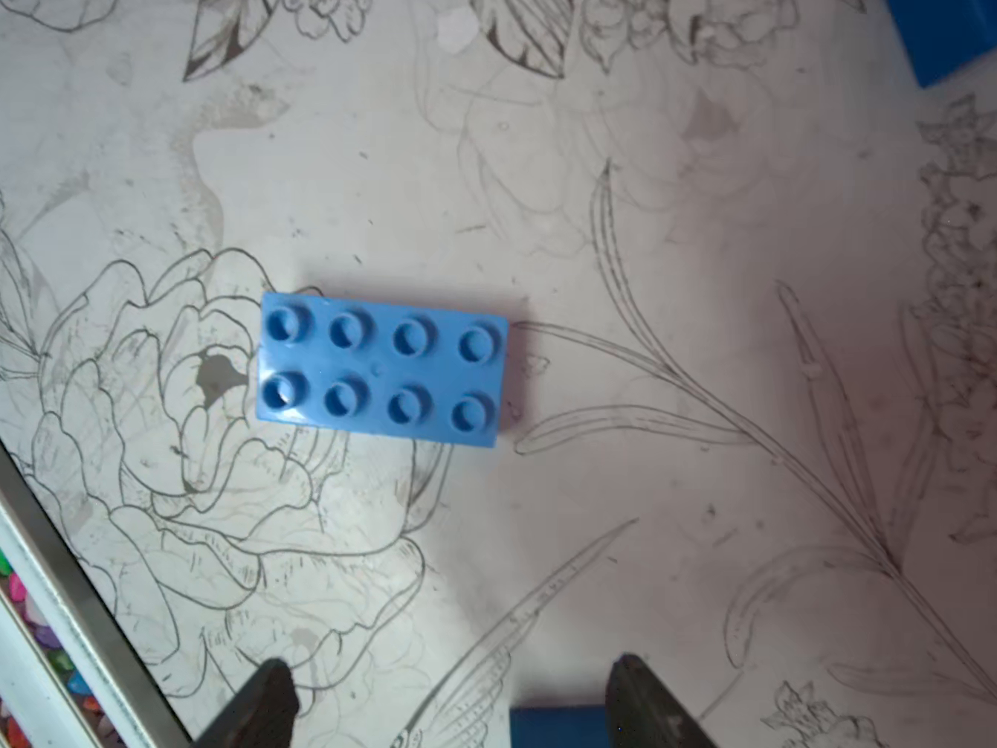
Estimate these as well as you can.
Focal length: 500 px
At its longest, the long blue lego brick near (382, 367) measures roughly 63 millimeters.
